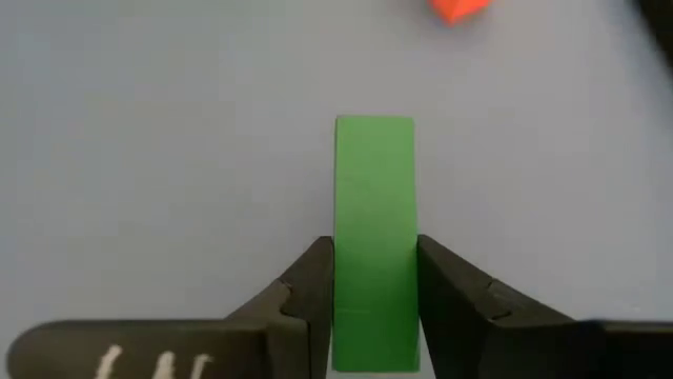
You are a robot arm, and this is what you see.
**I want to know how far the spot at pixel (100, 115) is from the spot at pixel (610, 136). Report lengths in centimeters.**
23.5 cm.

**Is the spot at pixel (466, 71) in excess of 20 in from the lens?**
No.

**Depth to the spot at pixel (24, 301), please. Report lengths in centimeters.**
12.4 cm.

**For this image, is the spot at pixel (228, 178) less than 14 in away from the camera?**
Yes.

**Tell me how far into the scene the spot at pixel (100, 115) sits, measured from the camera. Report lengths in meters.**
0.145 m.

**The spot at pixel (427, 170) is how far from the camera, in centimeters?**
14.9 cm.

